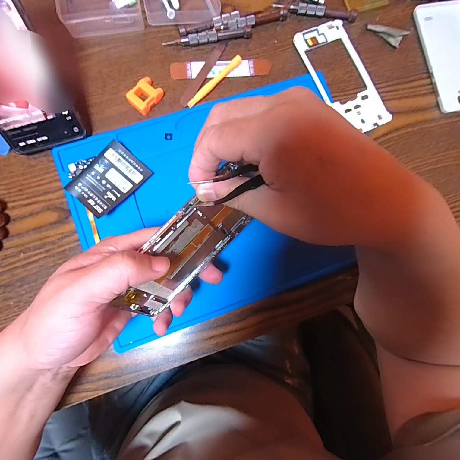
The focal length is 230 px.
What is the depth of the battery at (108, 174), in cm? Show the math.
Edges: (83, 205), (134, 156)
Real span across the line of sight ≈ 7.5 cm
Span in the image = √((134 - 83)² + (205 - 156)²) = 71 px
Depth = focal length × real span / span in the image = 230 × 7.5 / 71 = 24.3 cm
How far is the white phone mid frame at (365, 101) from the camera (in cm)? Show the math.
Edges: (314, 26), (369, 131)
Real span across the line of sight ≈ 14.4 cm
Span in the image = √((369 - 314)² + (131 - 26)²) = 119 px
Depth = focal length × real span / span in the image = 230 × 14.4 / 119 = 27.8 cm
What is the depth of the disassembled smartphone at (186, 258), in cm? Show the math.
Edges: (224, 205), (123, 309)
Real span across the line of sight ≈ 12.0 cm
Span in the image = √((224 - 123)² + (309 - 205)²) = 145 px
Depth = focal length × real span / span in the image = 230 × 12.0 / 145 = 19.0 cm
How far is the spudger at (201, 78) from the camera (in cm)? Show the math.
Edges: (225, 41), (181, 105)
Real span across the line of sight ≈ 9.0 cm
Span in the image = √((225 - 181)² + (105 - 41)²) = 78 px
Depth = focal length × real span / span in the image = 230 × 9.0 / 78 = 26.5 cm
